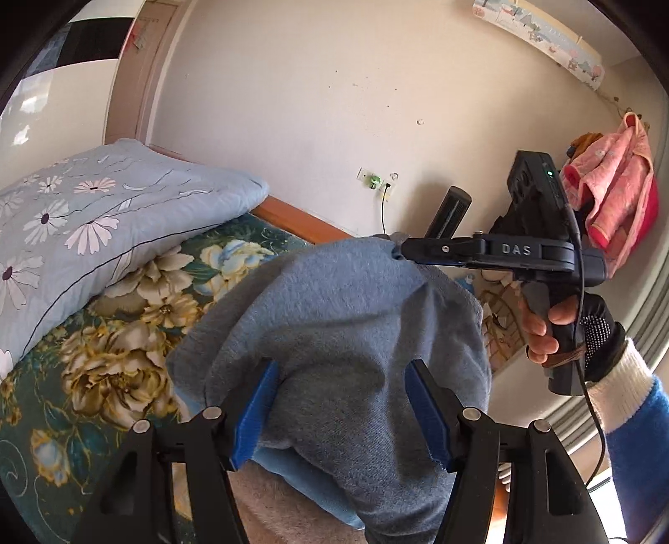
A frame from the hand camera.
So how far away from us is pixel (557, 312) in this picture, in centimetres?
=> 15.0
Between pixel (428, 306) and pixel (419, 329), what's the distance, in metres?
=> 0.034
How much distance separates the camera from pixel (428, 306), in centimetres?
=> 20.3
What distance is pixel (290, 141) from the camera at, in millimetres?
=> 1650
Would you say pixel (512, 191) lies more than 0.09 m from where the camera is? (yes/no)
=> yes
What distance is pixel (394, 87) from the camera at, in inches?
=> 48.0
